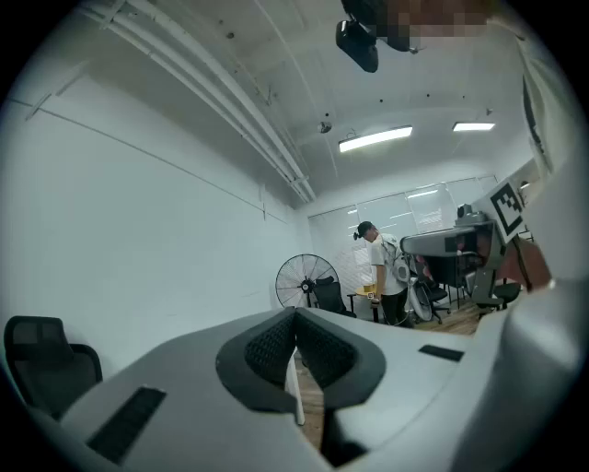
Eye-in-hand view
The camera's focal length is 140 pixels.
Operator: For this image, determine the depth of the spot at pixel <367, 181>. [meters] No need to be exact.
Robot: Around 2.68 meters.
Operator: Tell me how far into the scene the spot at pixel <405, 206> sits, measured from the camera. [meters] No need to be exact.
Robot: About 2.34 meters from the camera.
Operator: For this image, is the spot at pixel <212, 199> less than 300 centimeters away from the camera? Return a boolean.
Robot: true
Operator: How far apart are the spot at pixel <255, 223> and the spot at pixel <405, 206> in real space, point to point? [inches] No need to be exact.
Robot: 112 inches or so.
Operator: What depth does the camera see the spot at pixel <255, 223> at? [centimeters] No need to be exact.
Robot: Estimated at 174 centimeters.
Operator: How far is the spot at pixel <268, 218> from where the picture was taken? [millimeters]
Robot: About 2068 millimeters from the camera.
